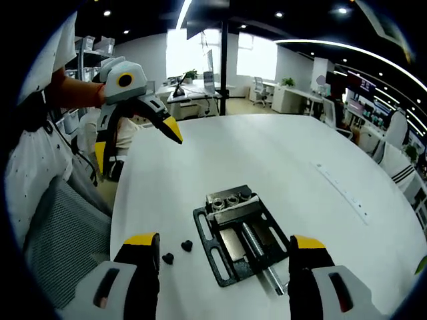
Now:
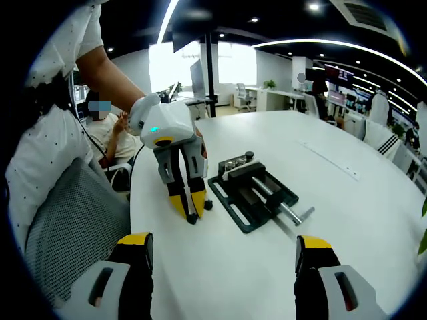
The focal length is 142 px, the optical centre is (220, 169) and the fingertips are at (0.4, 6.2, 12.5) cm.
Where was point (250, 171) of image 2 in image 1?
[242, 216]
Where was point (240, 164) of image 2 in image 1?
[232, 203]
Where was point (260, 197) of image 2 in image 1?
[248, 247]
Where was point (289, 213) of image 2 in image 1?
[274, 281]
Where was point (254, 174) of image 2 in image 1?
[246, 219]
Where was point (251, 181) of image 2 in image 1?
[241, 228]
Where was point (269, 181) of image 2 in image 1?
[264, 227]
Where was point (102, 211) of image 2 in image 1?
[82, 232]
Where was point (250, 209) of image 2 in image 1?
[232, 264]
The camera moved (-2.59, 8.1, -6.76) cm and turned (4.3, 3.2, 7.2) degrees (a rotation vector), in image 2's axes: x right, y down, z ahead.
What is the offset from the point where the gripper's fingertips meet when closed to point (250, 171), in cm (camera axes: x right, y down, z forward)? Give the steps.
Match in image 1: (242, 216)
Lens distortion: small
Without the rotation = (242, 216) rotated by (-4.3, -3.2, -7.2) degrees = (241, 225)
Parallax in y = 225 − 171 = 54 px
Pixels from centre = 225 − 169 = 56 px
Depth = (focal length × move down − pixels from centre × move ahead) ÷ parallax = (142 × 8.1 − 56 × (-6.76)) ÷ 54 = (1150.2 − (-378.56)) ÷ 54 = 1528.76 ÷ 54 = 28.3 cm
Right of the camera ≈ 6.2 cm
Down from the camera ≈ 0.5 cm
From the fingertips = (right, down, depth) − fingertips = (6.2, 0.5, 28.3) − (0.4, 6.2, 12.5) = (5.8, -5.7, 15.8) cm
Between the fingers? no
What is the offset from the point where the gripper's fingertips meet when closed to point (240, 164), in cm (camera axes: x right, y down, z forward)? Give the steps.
Match in image 1: (232, 203)
Lens distortion: small
Without the rotation = (232, 203) rotated by (-4.3, -3.2, -7.2) degrees = (229, 213)
Parallax in y = 213 − 164 = 49 px
Pixels from centre = 213 − 169 = 44 px
Depth = (focal length × move down − pixels from centre × move ahead) ÷ parallax = (142 × 8.1 − 44 × (-6.76)) ÷ 49 = (1150.2 − (-297.44)) ÷ 49 = 1447.64 ÷ 49 = 29.5 cm
Right of the camera = (x − centre x) × depth ÷ focal length = (240 − 220) × 29.5 ÷ 142 = 4.2 cm
Down from the camera = (y − centre y) × depth ÷ focal length = (164 − 169) × 29.5 ÷ 142 = -1.0 cm
From the fingertips = (right, down, depth) − fingertips = (4.2, -1.0, 29.5) − (0.4, 6.2, 12.5) = (3.8, -7.2, 17.0) cm
Between the fingers? no
